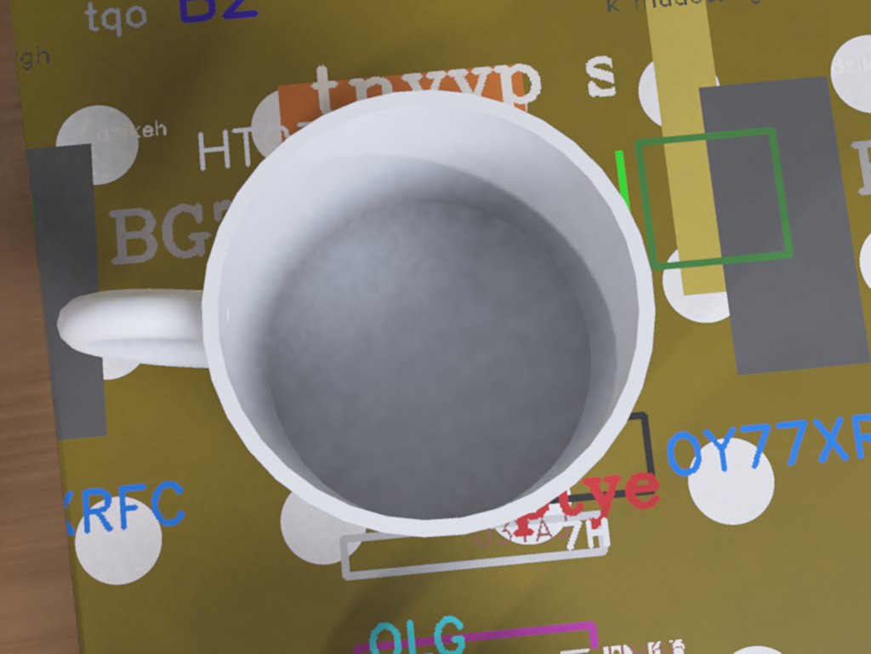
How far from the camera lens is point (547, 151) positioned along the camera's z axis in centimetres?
24.8

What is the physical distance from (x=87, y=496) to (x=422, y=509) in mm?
83

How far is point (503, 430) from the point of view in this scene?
0.308m

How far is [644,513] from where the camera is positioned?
12.16 inches

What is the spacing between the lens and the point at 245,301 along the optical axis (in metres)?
0.269

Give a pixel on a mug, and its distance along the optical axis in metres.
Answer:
(411, 313), 0.313 metres

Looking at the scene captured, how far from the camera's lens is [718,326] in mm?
317

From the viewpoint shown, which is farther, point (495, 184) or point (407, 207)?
point (407, 207)

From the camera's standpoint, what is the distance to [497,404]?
309 millimetres

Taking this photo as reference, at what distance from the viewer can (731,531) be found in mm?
308

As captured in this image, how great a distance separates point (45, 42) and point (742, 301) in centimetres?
19.4

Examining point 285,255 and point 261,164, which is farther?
point 285,255

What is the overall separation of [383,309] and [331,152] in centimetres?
6.5

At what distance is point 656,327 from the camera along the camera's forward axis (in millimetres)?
316

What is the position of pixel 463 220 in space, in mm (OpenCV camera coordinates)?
(7, -27, 317)

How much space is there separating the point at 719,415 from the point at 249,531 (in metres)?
0.120

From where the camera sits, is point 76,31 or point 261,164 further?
point 76,31

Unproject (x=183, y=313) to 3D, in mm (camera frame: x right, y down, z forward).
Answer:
(-50, -3, 247)
